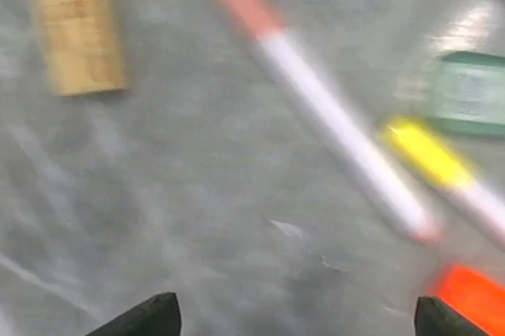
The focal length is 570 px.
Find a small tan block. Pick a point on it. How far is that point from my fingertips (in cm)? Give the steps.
Where the fingertips would meet: at (293, 308), depth ≈ 14.9 cm
Small tan block: at (78, 36), depth ≈ 19.2 cm
Forward = object depth - fingertip depth = 19.2 - 14.9 = 4.3 cm
Right of the fingertips ≈ -7.4 cm
Down from the fingertips ≈ -8.6 cm
Straight-line distance = √(forward² + right² + down²) = √(4.3² + (-7.4)² + (-8.6)²) = 12.1 cm
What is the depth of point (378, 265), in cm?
22.5
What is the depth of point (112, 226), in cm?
22.1
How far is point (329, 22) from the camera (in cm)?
20.1
